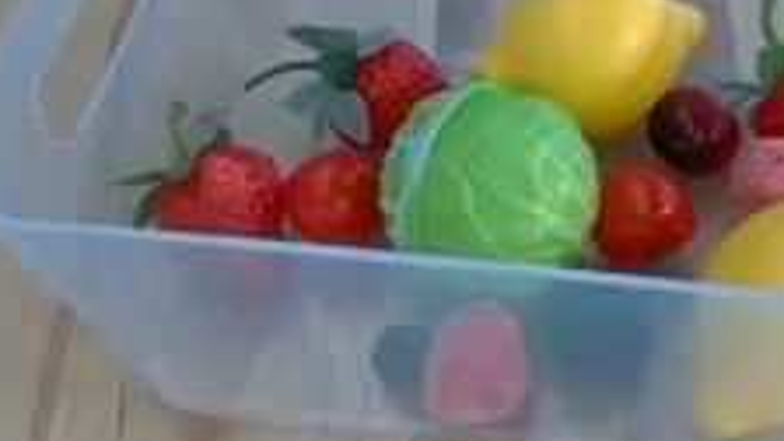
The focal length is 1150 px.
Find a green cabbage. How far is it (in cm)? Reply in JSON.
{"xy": [495, 180], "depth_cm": 25.2}
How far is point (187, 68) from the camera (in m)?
0.31
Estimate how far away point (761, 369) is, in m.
0.22
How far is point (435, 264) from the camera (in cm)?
20.3
